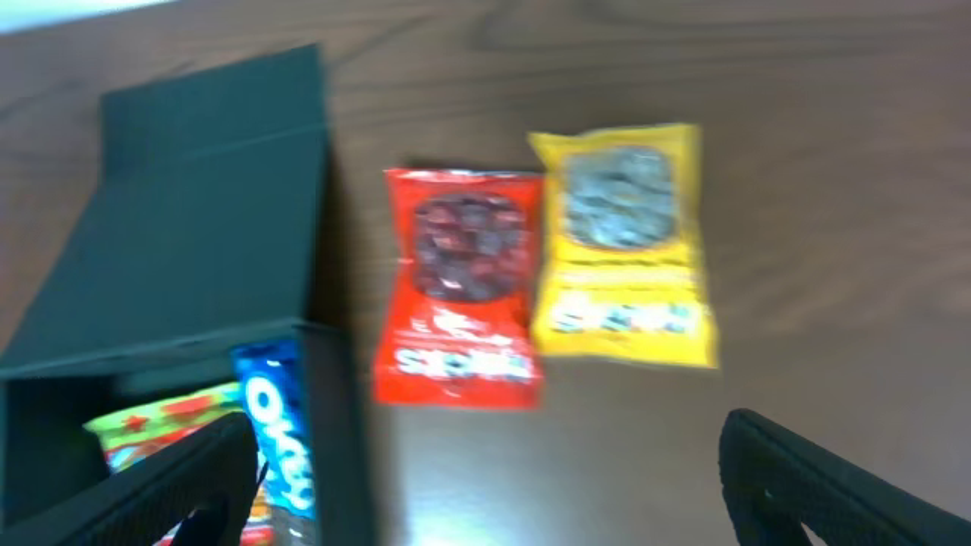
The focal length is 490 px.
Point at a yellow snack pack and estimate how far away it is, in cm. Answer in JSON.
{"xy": [622, 310], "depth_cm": 32.2}
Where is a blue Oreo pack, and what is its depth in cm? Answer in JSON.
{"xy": [264, 361], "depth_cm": 32.2}
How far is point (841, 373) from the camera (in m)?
0.322
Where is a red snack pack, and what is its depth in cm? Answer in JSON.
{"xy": [457, 361], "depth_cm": 33.0}
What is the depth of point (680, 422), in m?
0.328
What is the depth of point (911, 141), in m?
0.343
